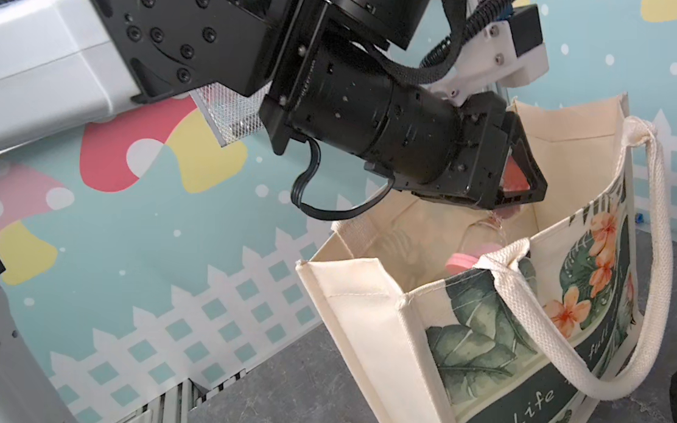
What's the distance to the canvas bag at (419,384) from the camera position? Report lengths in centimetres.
I'd say 24.6 centimetres.
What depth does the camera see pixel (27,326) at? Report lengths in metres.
I'd estimate 0.674 metres.
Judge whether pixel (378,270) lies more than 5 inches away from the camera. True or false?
True.
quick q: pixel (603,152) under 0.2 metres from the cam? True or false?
False.
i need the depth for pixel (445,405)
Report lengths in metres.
Depth: 0.246 metres.
